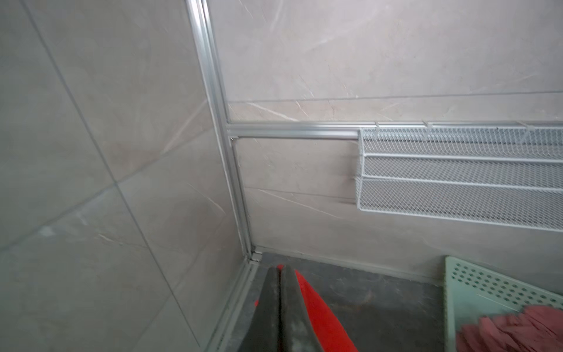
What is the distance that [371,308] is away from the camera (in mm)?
514

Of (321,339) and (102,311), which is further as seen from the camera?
(102,311)

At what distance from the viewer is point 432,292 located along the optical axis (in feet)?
1.751

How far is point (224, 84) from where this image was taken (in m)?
0.492

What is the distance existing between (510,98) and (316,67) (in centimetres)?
36.0

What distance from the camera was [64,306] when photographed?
248 mm

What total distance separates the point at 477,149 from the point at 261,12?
501mm

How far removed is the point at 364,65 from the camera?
1.293 ft

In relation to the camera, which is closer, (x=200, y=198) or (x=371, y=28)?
(x=371, y=28)

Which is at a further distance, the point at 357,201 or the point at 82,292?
the point at 357,201

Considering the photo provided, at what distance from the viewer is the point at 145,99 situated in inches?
13.07

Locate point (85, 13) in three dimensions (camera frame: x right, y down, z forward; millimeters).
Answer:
(-248, -182, 248)

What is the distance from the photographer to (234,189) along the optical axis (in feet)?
2.004

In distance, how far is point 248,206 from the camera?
66.2 cm

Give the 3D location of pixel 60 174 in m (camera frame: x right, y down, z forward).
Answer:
(-0.266, 0.009, 0.237)

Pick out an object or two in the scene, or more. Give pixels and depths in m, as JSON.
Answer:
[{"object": "side wall", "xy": [122, 152], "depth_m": 0.302}]

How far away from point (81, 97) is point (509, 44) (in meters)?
0.650

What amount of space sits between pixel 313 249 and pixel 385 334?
0.264m
